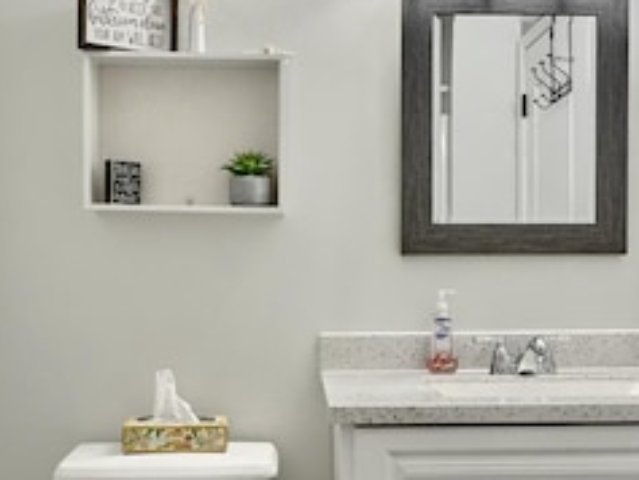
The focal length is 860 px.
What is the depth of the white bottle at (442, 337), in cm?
205.3
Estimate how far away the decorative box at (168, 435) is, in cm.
193.8
